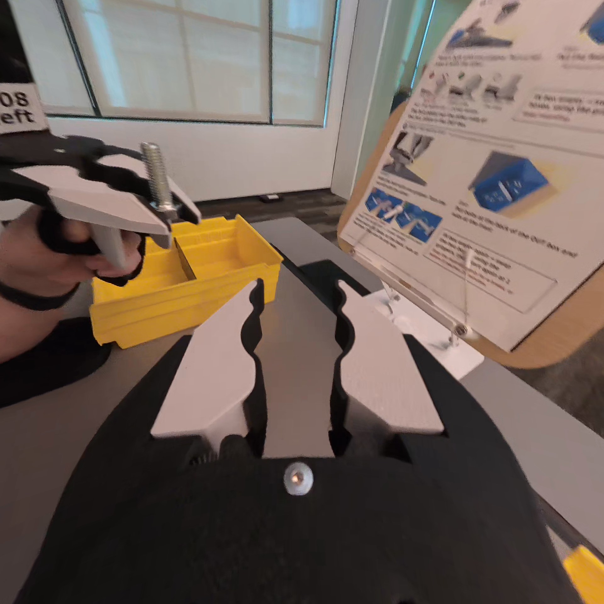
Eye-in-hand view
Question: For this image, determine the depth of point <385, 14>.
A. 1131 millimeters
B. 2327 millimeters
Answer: B

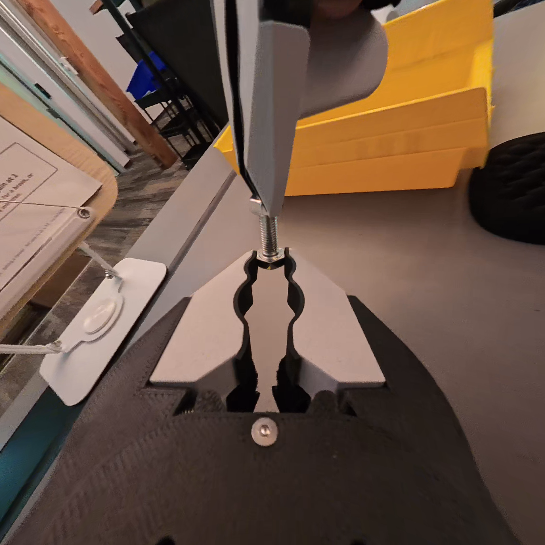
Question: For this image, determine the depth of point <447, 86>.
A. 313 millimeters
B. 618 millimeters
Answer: A

